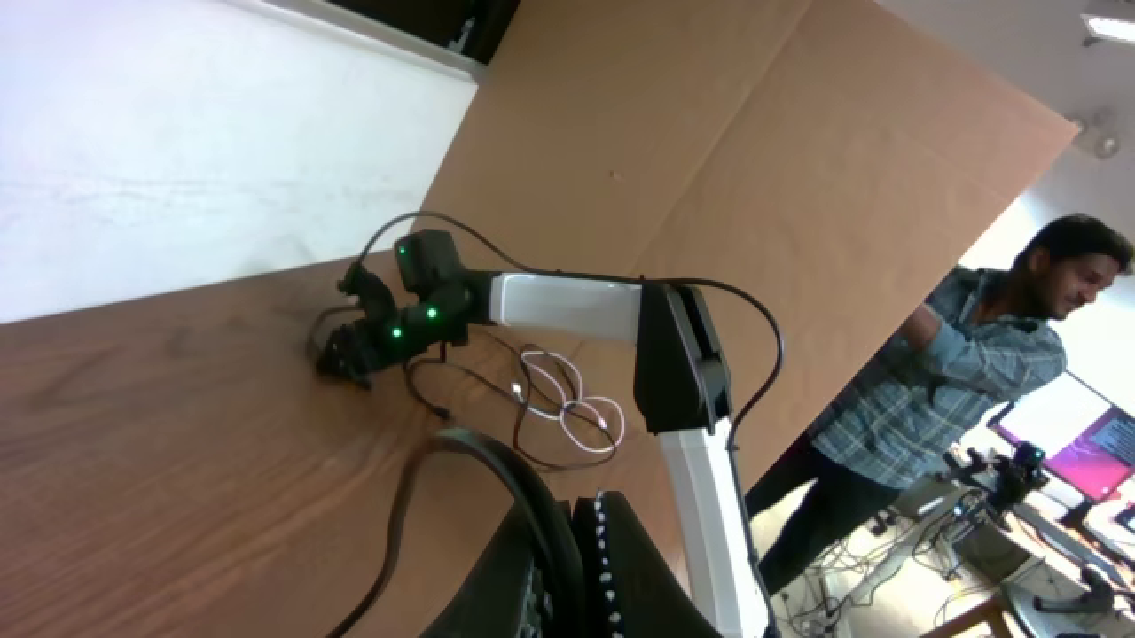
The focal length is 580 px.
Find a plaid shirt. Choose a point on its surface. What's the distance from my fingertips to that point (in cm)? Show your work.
Where the fingertips would meet: pixel (566, 524), depth ≈ 9.5 cm
Plaid shirt: pixel (919, 396), depth ≈ 139.1 cm
Forward = object depth - fingertip depth = 139.1 - 9.5 = 129.6 cm
Right of the fingertips ≈ 84.6 cm
Down from the fingertips ≈ 14.9 cm
Total distance = √(forward² + right² + down²) = √(129.6² + 84.6² + 14.9²) = 155.5 cm
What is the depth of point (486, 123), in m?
1.05
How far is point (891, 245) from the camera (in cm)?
89.4
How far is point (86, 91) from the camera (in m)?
0.49
